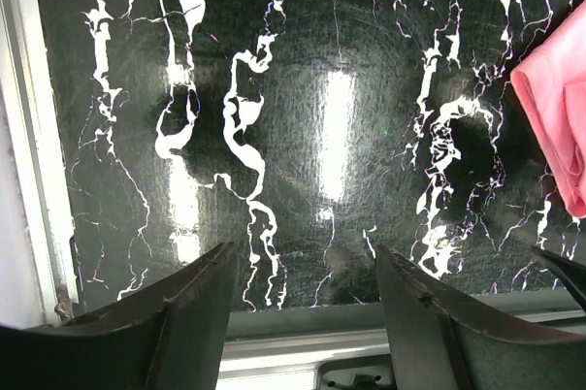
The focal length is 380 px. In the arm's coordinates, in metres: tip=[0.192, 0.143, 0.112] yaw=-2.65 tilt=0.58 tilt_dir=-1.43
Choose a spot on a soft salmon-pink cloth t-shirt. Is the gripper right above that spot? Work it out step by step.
Soft salmon-pink cloth t-shirt: at (568, 82)
Going straight down, the gripper lands at: (274, 187)
Offset right in the image ~ 0.198 m
Offset up in the image ~ 0.067 m
Image right, in the arm's axes = (cos(yaw), sin(yaw)) = (cos(-2.65), sin(-2.65)) = (-0.882, -0.472)
Image up, in the arm's axes = (-sin(yaw), cos(yaw)) = (0.472, -0.882)
Move = offset right * image right + offset up * image up = 0.198 * (-0.882, -0.472) + 0.067 * (0.472, -0.882) = (-0.143, -0.153) m
New position = tip + move = (0.192, 0.143) + (-0.143, -0.153) = (0.049, -0.010) m
Distance to move = sqrt((-0.143)**2 + (-0.153)**2) = 0.209 m
Lined up (within 0.02 m)? 0.209 >= 0.02, so no
